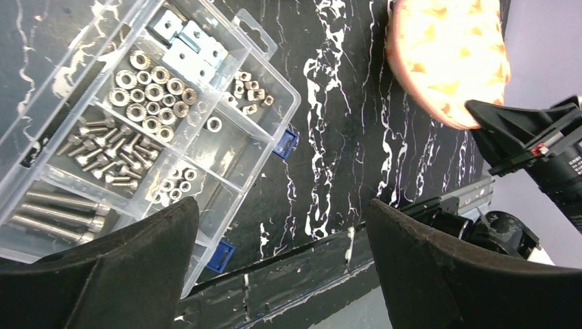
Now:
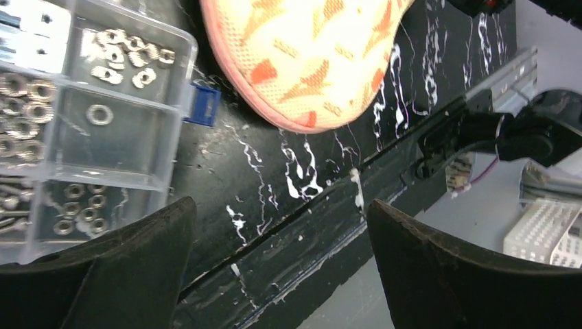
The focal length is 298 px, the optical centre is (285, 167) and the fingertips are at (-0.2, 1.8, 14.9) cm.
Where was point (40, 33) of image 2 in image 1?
[207, 60]
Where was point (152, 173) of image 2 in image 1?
[227, 178]
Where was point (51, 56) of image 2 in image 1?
[206, 77]
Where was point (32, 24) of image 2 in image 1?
[206, 54]
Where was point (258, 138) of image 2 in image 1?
[300, 179]
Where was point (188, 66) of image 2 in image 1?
[287, 113]
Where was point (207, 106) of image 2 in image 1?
[286, 144]
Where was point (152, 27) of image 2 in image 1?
[273, 79]
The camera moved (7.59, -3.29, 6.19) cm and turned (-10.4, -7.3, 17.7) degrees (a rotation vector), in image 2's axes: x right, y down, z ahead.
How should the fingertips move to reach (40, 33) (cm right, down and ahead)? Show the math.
In image 1: (207, 60)
Lens distortion: small
With the camera's turn undone = (207, 60) rotated by (10.4, 7.3, -17.7) degrees = (203, 25)
Parallax in x = 203 - 40 = 163 px
Pixels from centre = 203 - 285 = -82 px
Depth = (focal length * move right - pixels from centre * move ahead) / parallax = (298 * 7.59 - (-82) * 6.19) / 163 = (2261.82 - (-507.58)) / 163 = 2769.4 / 163 = 17.0 cm
Right of the camera ≈ -14.3 cm
Down from the camera ≈ -7.8 cm
Offset = (right, down, depth) - fingertips = (-14.3, -7.8, 17.0) - (-0.2, 1.8, 14.9) = (-14.1, -9.6, 2.1) cm
Would closing now pinch that exact spot? no
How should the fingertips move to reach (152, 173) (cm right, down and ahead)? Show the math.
In image 1: (227, 178)
Lens distortion: small
With the camera's turn undone = (227, 178) rotated by (10.4, 7.3, -17.7) degrees = (263, 136)
Parallax in x = 263 - 152 = 111 px
Pixels from centre = 263 - 285 = -22 px
Depth = (focal length * move right - pixels from centre * move ahead) / parallax = (298 * 7.59 - (-22) * 6.19) / 111 = (2261.82 - (-136.18)) / 111 = 2398 / 111 = 21.6 cm
Right of the camera = (x - centre x) * depth / focal length = (152 - 285) * 21.6 / 298 = -9.6 cm
Down from the camera = (y - centre y) * depth / focal length = (173 - 167) * 21.6 / 298 = 0.4 cm
Offset = (right, down, depth) - fingertips = (-9.6, 0.4, 21.6) - (-0.2, 1.8, 14.9) = (-9.4, -1.4, 6.7) cm
Would closing now pinch that exact spot? no
